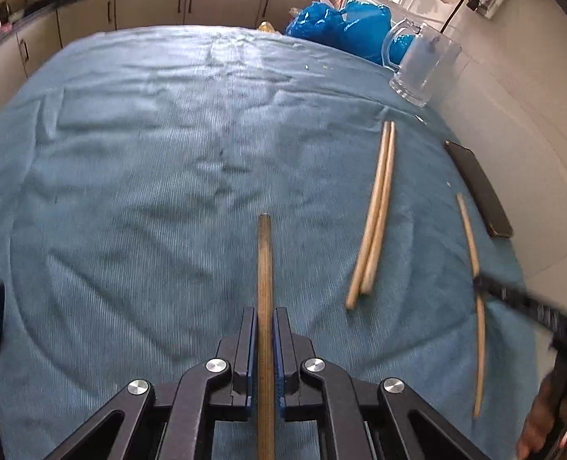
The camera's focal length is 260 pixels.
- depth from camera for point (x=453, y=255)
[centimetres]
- Approximately 20 cm.
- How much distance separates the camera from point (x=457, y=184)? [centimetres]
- Somewhere near 27 cm.
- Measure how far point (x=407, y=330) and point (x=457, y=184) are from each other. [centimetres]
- My estimate is 23 cm.
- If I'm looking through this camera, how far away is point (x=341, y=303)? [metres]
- I'd estimate 0.14 m.
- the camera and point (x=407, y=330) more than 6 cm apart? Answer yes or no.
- yes
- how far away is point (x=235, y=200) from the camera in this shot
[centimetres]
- Close to 16 cm.
